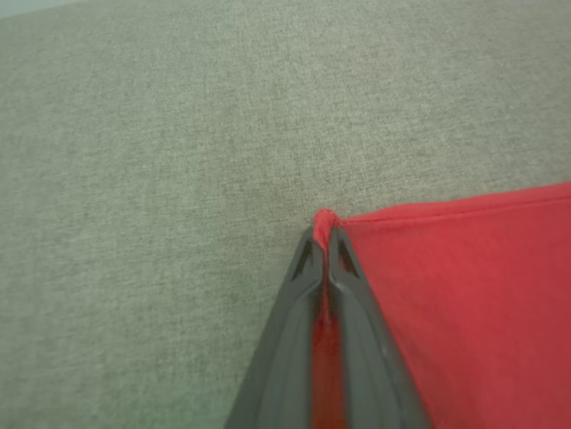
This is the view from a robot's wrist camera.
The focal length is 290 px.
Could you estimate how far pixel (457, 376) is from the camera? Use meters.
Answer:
0.074 m
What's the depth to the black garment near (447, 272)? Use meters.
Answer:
I can't see the black garment here.
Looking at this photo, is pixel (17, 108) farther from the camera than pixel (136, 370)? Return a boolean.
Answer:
true
